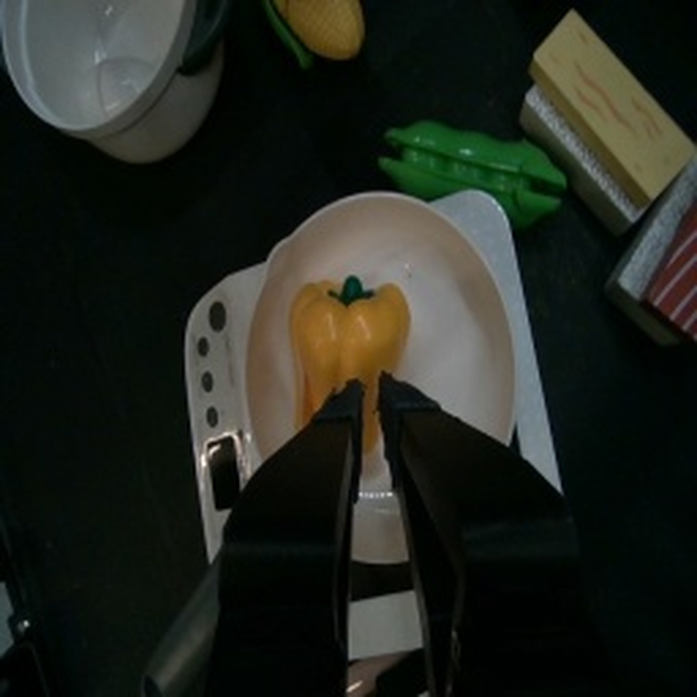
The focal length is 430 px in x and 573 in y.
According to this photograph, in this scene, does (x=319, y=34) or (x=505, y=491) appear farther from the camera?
(x=319, y=34)

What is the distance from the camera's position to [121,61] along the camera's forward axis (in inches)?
10.26

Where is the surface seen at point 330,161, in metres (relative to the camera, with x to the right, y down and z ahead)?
(-0.012, -0.081, 0.250)

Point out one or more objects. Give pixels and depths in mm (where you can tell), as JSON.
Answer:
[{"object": "white dish", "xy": [491, 330]}, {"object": "squash", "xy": [349, 336], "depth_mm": 168}]

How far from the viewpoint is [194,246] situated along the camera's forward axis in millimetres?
263

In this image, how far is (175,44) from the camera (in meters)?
0.219

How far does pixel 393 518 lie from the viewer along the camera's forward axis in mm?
188

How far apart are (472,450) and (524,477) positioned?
0.042 ft

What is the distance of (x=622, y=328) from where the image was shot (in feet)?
0.697

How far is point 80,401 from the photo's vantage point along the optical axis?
268 mm

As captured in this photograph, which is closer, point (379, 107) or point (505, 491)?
point (505, 491)

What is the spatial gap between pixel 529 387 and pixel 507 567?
0.452 ft

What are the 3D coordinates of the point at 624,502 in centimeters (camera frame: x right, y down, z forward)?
(13.2, 5.7, 20.5)

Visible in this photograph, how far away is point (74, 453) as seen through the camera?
265 millimetres

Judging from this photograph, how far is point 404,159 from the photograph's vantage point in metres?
0.216

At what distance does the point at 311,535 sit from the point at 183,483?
7.97 inches

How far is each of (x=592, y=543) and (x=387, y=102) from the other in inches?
8.11

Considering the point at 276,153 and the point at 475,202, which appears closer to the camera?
the point at 475,202
